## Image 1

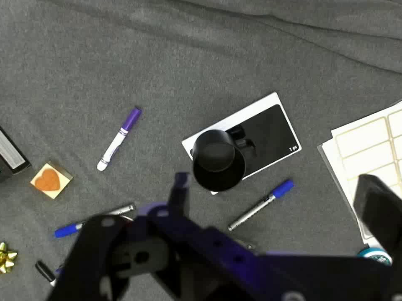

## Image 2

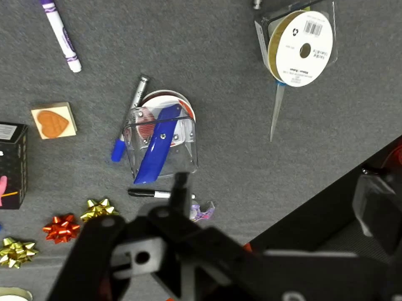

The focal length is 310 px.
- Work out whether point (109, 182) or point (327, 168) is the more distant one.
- point (327, 168)
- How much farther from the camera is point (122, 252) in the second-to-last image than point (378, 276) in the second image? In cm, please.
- 2.2 cm
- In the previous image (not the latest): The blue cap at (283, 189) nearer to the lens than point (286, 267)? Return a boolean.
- false
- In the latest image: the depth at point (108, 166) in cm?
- 57.5 cm
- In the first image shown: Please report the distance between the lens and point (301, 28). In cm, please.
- 52.4 cm
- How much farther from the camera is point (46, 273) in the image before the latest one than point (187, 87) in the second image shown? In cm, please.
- 13.5 cm
